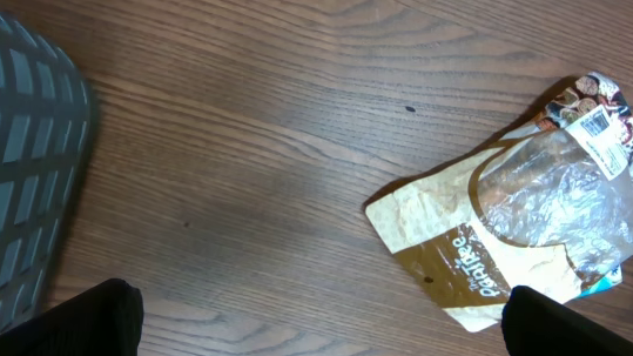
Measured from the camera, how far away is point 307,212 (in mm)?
318

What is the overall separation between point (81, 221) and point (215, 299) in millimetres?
123

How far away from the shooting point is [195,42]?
0.296 meters

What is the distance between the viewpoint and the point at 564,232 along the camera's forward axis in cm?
28.1

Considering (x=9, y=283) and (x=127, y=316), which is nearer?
(x=127, y=316)

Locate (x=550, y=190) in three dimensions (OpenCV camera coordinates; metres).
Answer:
(0.175, 0.010, 0.282)

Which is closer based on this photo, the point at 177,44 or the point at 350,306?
the point at 177,44

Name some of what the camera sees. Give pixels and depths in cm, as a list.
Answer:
- grey basket [1,179]: 18.9 cm

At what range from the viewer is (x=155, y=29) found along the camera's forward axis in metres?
0.293

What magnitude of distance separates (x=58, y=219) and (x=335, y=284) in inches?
8.62

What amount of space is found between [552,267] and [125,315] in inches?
11.39

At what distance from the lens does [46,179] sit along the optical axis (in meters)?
0.237

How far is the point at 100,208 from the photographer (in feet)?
0.996

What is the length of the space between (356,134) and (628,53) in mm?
258

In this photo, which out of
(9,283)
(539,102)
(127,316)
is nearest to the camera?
(127,316)

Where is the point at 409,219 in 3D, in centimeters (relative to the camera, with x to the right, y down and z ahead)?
(7.3, 3.2, 29.8)

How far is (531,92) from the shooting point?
32.7cm

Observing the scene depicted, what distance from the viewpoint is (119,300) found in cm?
9.0
